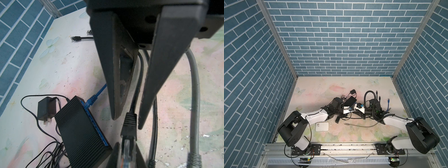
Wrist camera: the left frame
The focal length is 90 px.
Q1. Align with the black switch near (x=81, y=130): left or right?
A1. The black switch near (x=81, y=130)? left.

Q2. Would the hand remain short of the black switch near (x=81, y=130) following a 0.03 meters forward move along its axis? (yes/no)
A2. yes

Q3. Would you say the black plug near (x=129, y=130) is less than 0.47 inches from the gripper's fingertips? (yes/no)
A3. no

